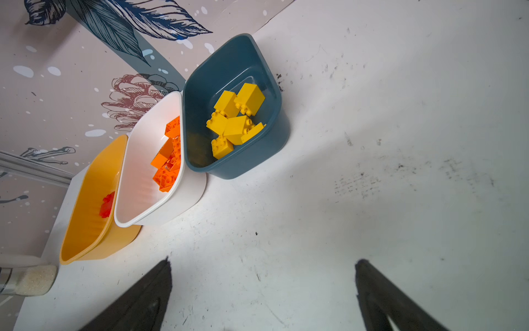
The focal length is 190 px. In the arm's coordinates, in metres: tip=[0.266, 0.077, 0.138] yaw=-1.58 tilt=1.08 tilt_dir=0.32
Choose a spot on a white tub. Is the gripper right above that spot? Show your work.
White tub: pixel (134, 206)
Spot straight below the gripper: (325, 271)
Offset right in the image ≈ -0.318 m
Offset up in the image ≈ 0.103 m
Image right, in the arm's axes = (cos(yaw), sin(yaw)) = (cos(-1.58), sin(-1.58)) = (-0.009, -1.000)
Image up, in the arm's axes = (-sin(yaw), cos(yaw)) = (1.000, -0.009)
Move = offset right * image right + offset up * image up = -0.318 * (-0.009, -1.000) + 0.103 * (1.000, -0.009) = (0.106, 0.317) m
Target = tip + move = (0.266, 0.077) + (0.106, 0.317) = (0.372, 0.394) m
Length of the move = sqrt(0.106^2 + 0.317^2) = 0.334 m
Lined up (within 0.02 m)? 0.334 >= 0.02, so no
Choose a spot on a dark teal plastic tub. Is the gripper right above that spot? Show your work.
Dark teal plastic tub: pixel (235, 66)
Spot straight below the gripper: (325, 271)
Offset right in the image ≈ -0.113 m
Offset up in the image ≈ 0.350 m
Image right, in the arm's axes = (cos(yaw), sin(yaw)) = (cos(-1.58), sin(-1.58)) = (-0.009, -1.000)
Image up, in the arm's axes = (-sin(yaw), cos(yaw)) = (1.000, -0.009)
Move = offset right * image right + offset up * image up = -0.113 * (-0.009, -1.000) + 0.350 * (1.000, -0.009) = (0.351, 0.110) m
Target = tip + move = (0.266, 0.077) + (0.351, 0.110) = (0.617, 0.187) m
Length of the move = sqrt(0.351^2 + 0.110^2) = 0.368 m
Lined up (within 0.02 m)? 0.368 >= 0.02, so no
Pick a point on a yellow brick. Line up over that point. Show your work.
Yellow brick: pixel (250, 97)
Spot straight below the gripper: (325, 271)
Offset right in the image ≈ -0.072 m
Offset up in the image ≈ 0.239 m
Image right, in the arm's axes = (cos(yaw), sin(yaw)) = (cos(-1.58), sin(-1.58)) = (-0.009, -1.000)
Image up, in the arm's axes = (-sin(yaw), cos(yaw)) = (1.000, -0.009)
Move = offset right * image right + offset up * image up = -0.072 * (-0.009, -1.000) + 0.239 * (1.000, -0.009) = (0.240, 0.070) m
Target = tip + move = (0.266, 0.077) + (0.240, 0.070) = (0.506, 0.147) m
Length of the move = sqrt(0.240^2 + 0.070^2) = 0.250 m
Already lined up (within 0.02 m)? 0.250 >= 0.02, so no
